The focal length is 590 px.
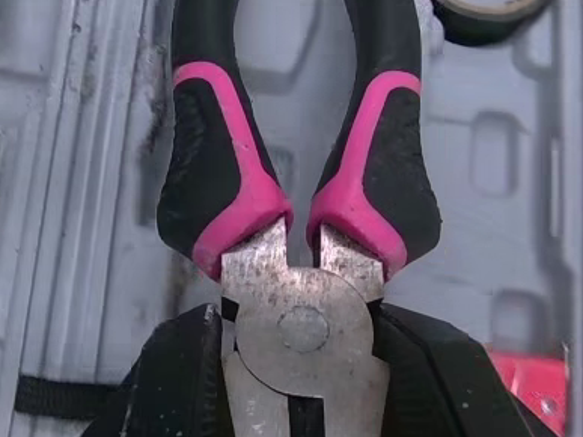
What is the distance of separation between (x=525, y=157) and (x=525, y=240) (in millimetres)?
22

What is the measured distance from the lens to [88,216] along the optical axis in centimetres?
12.8

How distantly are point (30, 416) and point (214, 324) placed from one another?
0.180 ft

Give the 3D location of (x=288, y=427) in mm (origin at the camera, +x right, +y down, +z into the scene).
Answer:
(0, 30, 83)

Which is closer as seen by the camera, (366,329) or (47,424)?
(366,329)

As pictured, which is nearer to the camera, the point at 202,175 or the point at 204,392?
the point at 204,392

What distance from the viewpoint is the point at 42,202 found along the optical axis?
0.126 m

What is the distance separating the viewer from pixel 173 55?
117mm

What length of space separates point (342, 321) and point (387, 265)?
1.3 centimetres

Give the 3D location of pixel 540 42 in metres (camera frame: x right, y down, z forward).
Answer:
(0.067, -0.047, 0.168)

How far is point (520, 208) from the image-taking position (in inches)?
6.15

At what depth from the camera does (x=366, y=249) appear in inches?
3.77

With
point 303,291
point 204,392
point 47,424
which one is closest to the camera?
point 204,392

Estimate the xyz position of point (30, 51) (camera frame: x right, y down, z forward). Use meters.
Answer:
(-0.064, -0.041, 0.145)

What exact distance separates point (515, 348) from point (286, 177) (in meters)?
0.071

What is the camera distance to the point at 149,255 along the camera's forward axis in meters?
0.133

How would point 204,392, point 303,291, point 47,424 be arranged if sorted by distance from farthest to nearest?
point 47,424 → point 303,291 → point 204,392

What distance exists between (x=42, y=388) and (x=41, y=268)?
0.025m

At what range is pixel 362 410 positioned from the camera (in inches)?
3.31

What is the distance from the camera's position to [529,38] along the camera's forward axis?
16.8cm

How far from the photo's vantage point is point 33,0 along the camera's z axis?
14.8cm

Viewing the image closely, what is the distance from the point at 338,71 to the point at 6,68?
0.083 meters
